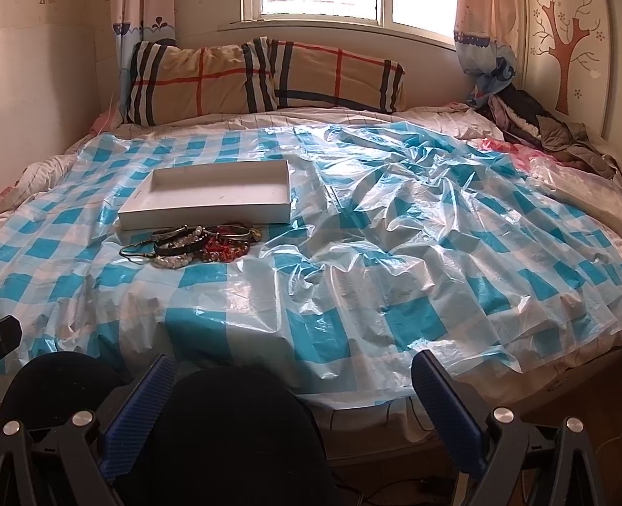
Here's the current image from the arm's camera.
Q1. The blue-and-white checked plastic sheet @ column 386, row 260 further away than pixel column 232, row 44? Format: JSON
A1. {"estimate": false}

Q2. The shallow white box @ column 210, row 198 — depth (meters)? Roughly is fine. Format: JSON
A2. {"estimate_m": 0.51}

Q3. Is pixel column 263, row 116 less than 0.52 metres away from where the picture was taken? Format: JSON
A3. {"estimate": false}

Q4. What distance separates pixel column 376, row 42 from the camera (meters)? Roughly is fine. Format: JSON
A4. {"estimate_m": 1.10}

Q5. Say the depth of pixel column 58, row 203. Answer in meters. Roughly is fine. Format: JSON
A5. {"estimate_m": 0.50}

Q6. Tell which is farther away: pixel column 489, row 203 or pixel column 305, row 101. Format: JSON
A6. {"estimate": "pixel column 305, row 101"}

